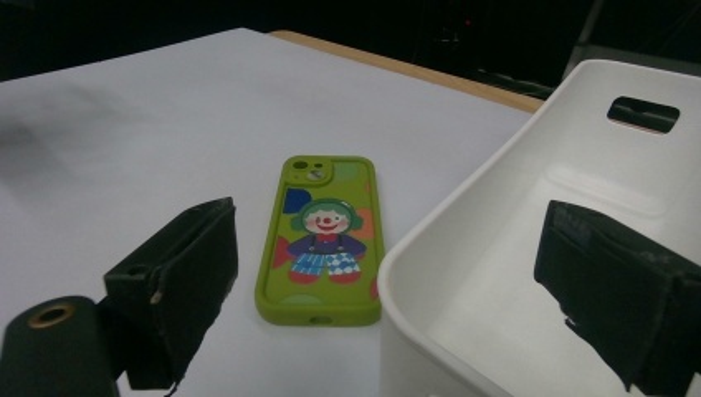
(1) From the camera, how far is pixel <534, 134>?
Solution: 0.199 m
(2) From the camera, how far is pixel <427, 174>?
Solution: 0.308 m
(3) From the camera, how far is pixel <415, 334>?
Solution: 0.089 m
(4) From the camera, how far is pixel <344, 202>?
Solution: 0.261 m
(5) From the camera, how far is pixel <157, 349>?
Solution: 0.063 m
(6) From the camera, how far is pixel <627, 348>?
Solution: 0.070 m
